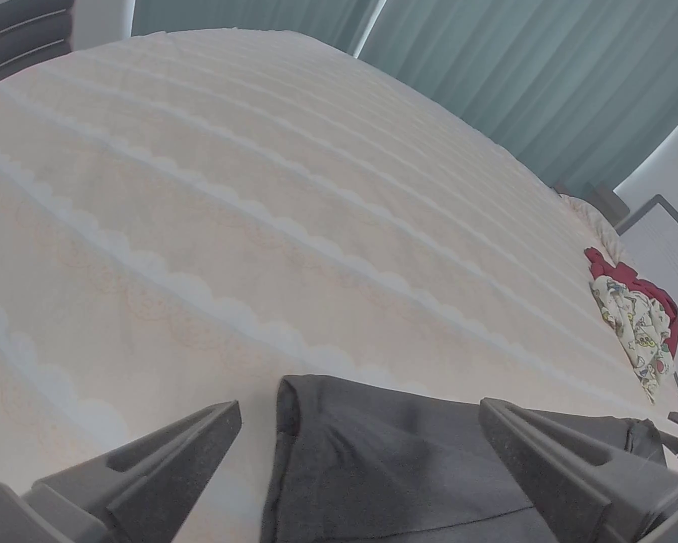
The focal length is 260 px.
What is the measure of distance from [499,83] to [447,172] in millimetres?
1191

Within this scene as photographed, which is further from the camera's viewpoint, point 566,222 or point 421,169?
point 566,222

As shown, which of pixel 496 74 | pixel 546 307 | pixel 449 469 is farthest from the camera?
pixel 496 74

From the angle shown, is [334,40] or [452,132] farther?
[334,40]

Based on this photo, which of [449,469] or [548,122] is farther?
[548,122]

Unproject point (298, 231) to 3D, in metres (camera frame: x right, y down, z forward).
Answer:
(-0.030, -0.029, 0.190)

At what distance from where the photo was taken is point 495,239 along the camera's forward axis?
32.5 centimetres

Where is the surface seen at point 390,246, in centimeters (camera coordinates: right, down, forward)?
(4.4, -2.2, 22.1)

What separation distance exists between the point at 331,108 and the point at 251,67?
17.9cm

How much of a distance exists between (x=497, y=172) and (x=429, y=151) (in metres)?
0.319

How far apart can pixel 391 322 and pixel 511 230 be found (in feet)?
1.118

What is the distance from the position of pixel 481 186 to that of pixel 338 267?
0.413m

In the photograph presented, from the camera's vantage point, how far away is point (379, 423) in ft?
0.402

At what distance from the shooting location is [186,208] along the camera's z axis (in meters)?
0.162

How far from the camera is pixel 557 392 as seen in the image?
19.6 centimetres

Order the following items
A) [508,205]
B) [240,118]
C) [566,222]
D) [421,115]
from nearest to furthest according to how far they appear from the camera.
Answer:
[240,118] → [508,205] → [421,115] → [566,222]

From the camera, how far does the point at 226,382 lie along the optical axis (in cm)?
11.3

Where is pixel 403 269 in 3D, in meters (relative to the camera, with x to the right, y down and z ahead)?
(0.052, -0.002, 0.210)

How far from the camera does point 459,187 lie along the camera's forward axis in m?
0.386

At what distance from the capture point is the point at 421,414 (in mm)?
134

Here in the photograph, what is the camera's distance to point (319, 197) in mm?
223

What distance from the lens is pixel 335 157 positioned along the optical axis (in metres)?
0.279

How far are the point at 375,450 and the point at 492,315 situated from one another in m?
0.176
